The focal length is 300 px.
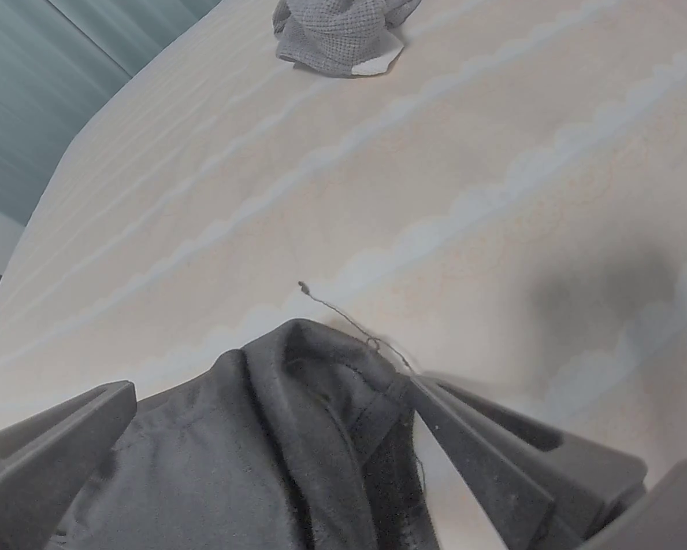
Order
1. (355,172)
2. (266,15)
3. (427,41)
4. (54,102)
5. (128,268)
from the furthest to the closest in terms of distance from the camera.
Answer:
(54,102), (266,15), (128,268), (427,41), (355,172)

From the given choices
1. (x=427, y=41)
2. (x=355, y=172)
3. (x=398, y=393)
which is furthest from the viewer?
(x=427, y=41)

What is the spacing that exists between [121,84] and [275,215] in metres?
1.512

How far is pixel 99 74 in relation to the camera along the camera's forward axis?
2.888 feet

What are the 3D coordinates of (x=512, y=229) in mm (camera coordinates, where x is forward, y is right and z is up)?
(116, 68, 16)

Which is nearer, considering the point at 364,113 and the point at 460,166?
the point at 460,166

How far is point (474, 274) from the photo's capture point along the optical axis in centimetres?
11.6

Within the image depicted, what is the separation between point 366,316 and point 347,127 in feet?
0.379

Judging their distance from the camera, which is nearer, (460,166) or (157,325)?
(460,166)

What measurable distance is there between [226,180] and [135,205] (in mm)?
139

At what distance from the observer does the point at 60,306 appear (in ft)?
0.804

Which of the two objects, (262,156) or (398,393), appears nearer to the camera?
(398,393)

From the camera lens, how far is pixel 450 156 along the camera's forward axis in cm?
13.8

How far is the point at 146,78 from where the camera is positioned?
60.1 centimetres

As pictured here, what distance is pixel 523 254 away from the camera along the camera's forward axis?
0.363ft

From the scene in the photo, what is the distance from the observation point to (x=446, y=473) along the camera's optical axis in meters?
0.093

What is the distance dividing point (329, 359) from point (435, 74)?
0.172 m

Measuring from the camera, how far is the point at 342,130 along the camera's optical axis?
173 mm

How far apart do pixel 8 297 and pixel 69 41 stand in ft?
3.996

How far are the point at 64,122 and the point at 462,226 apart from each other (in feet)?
6.121

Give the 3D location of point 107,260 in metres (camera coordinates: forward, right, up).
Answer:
(0.235, -0.229, 0.008)

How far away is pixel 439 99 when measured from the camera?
0.503ft

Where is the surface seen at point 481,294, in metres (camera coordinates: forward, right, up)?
(0.112, 0.051, -0.008)
